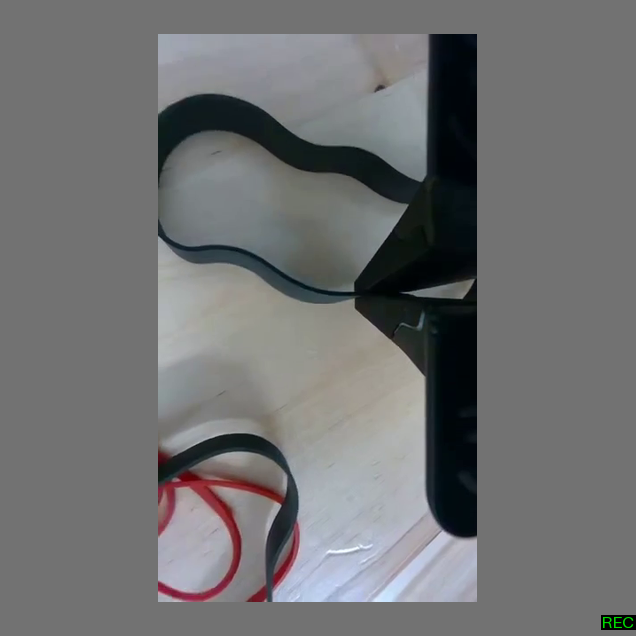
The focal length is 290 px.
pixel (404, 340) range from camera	6.8 centimeters
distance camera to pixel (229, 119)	10.3 centimeters
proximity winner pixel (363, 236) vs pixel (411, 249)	pixel (411, 249)
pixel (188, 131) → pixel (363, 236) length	7.4 centimeters
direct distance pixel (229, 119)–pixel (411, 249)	8.6 centimeters
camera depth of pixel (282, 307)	10.8 centimeters
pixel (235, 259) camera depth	10.3 centimeters
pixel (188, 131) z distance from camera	10.0 centimeters
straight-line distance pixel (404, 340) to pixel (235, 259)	6.6 centimeters
